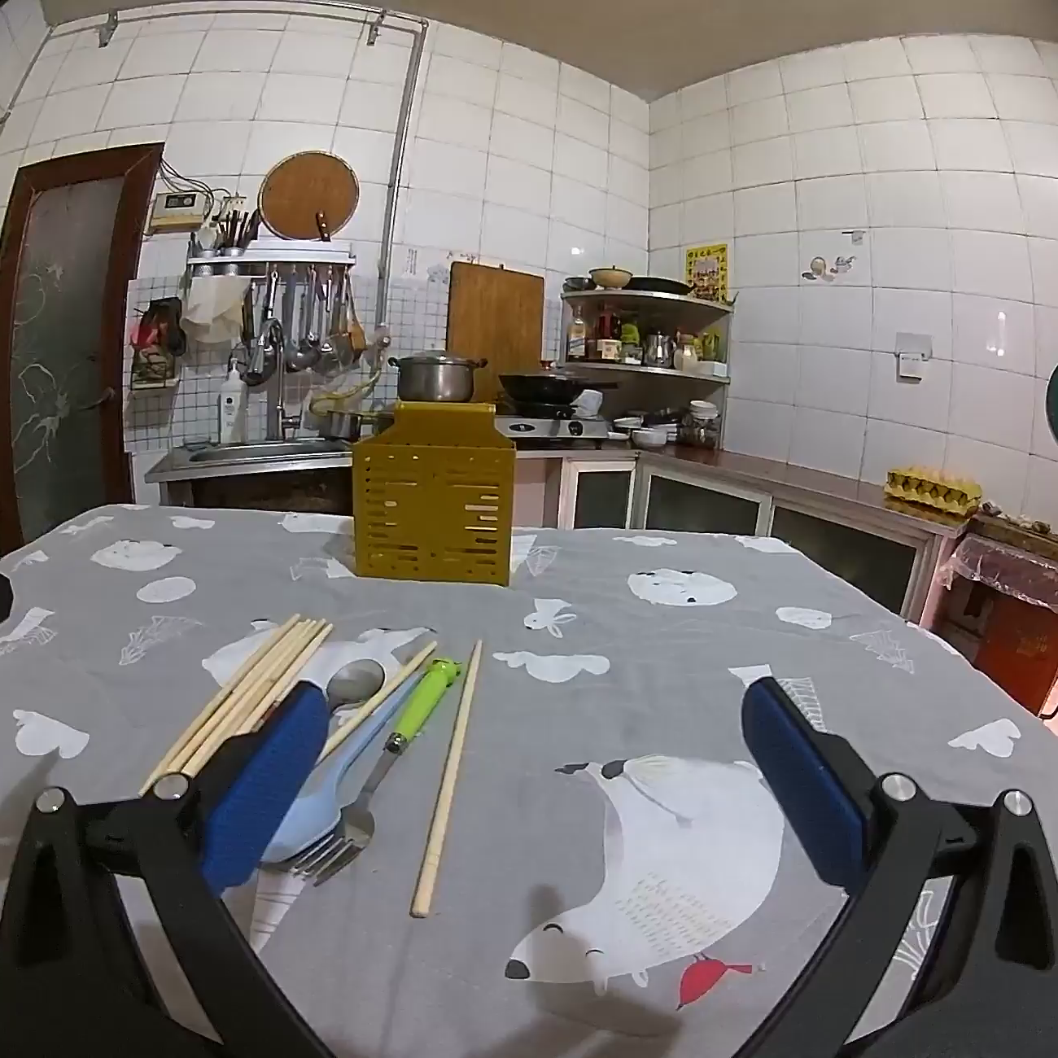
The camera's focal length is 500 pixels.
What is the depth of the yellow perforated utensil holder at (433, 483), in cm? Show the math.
Real span ~ 15.1 cm
Edge pixels: (353, 487), (512, 495)
Span in pixels = sqrt((512 - 353)**2 + (495 - 487)**2) = 159 px
Distance = focal length * real span / span in pixels = 500 * 15.1 / 159 = 47.5 cm
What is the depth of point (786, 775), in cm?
8.0
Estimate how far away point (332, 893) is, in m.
0.148
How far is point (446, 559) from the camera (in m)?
0.472
